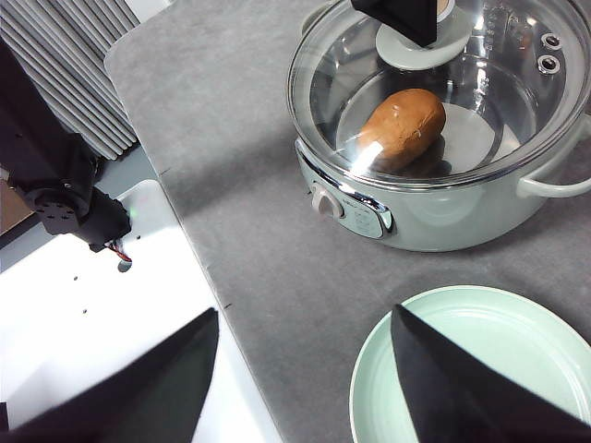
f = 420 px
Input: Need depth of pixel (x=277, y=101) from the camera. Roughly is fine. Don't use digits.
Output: Fifty-seven centimetres
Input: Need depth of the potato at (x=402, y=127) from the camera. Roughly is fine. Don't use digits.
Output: Thirty-seven centimetres
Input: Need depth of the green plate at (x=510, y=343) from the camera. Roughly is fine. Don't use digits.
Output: Thirty-six centimetres
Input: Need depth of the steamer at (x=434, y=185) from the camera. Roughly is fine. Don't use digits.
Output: Thirty centimetres
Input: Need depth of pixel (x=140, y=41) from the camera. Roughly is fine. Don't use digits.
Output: Seventy-two centimetres
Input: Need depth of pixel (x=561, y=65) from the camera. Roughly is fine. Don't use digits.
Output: Thirty-three centimetres
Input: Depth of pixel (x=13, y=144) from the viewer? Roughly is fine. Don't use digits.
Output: Thirty-seven centimetres
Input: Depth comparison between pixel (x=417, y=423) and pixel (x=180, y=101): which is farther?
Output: Pixel (x=180, y=101)
